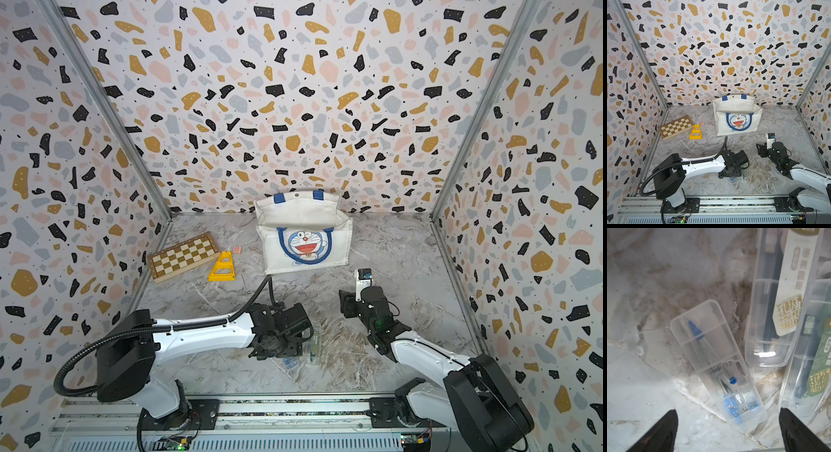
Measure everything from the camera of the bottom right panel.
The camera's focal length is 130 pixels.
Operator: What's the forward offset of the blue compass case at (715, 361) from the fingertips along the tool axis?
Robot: The blue compass case at (715, 361) is 4.2 cm ahead.
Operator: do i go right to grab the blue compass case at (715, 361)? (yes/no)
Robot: No
